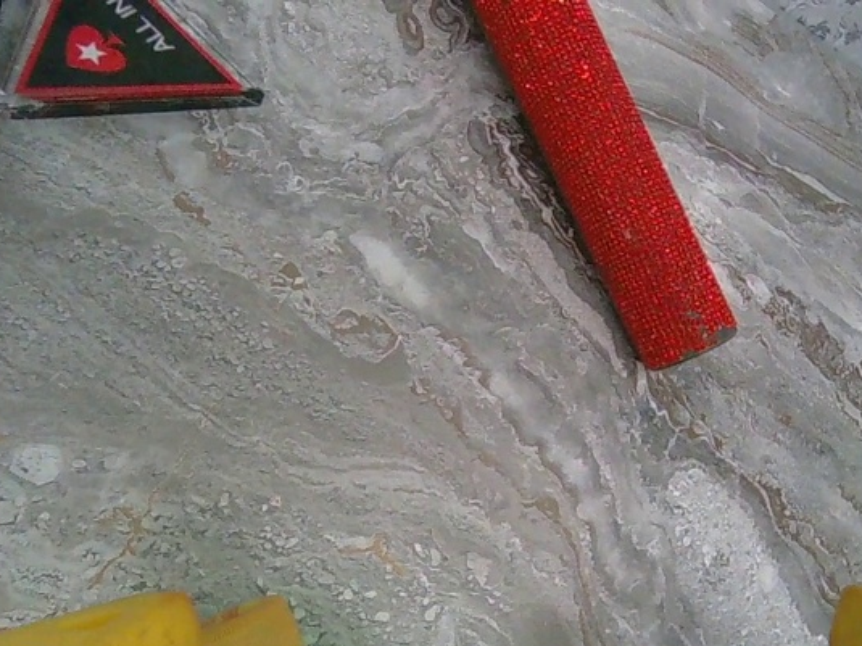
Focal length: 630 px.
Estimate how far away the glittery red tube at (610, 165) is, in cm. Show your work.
Actual size ~ 3.7 cm
Edges: (561, 189), (652, 146)
Apparent size = sqrt((652 - 561)**2 + (189 - 146)**2) = 101 px
Distance from the camera = focal length * actual size / apparent size = 630 * 3.7 / 101 = 23.1 cm
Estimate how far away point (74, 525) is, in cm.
15.7
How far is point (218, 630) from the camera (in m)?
0.134
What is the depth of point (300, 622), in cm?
17.7
